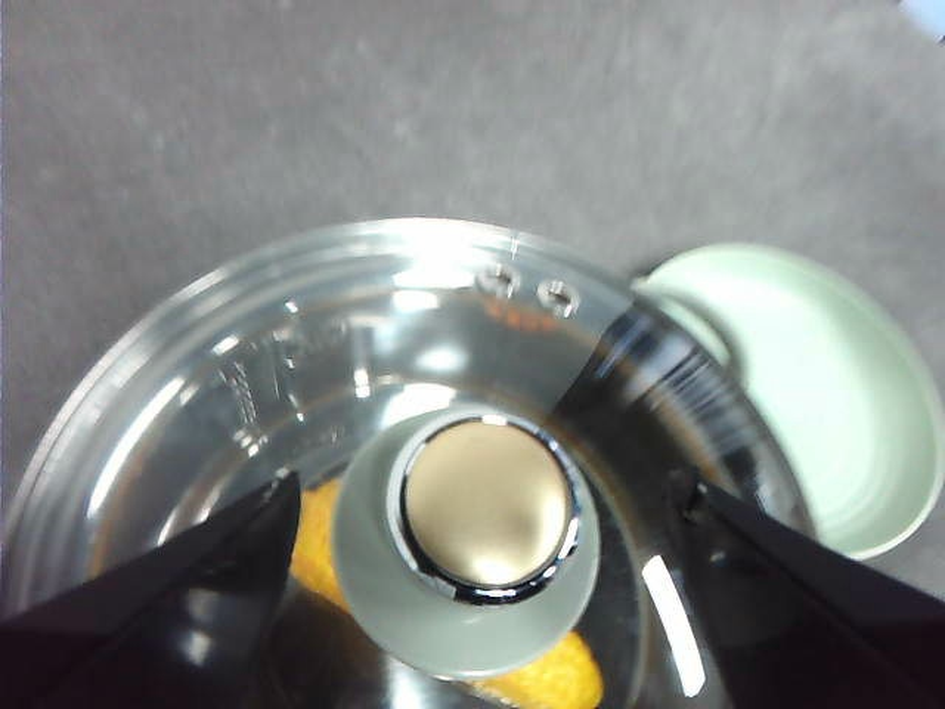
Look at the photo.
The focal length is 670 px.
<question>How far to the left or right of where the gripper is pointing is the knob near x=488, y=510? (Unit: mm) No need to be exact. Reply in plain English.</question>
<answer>Close to 1 mm right.</answer>
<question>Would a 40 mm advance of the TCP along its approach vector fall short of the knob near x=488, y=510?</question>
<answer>No.</answer>
